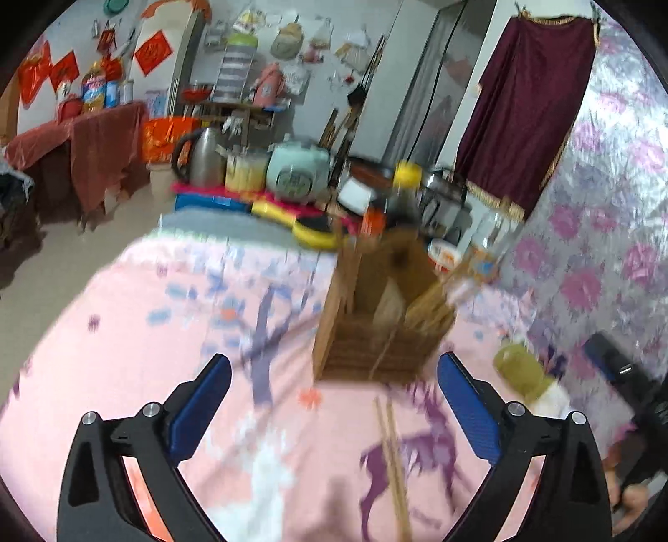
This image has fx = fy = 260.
Of the surface at (x=373, y=327) and the surface at (x=374, y=69), the more distant from the viewpoint is the surface at (x=374, y=69).
Comparing the surface at (x=418, y=171) and the surface at (x=242, y=324), the smaller distance from the camera belongs to the surface at (x=418, y=171).
Comparing the surface at (x=197, y=256) and the surface at (x=341, y=106), the smaller distance from the camera belongs to the surface at (x=197, y=256).
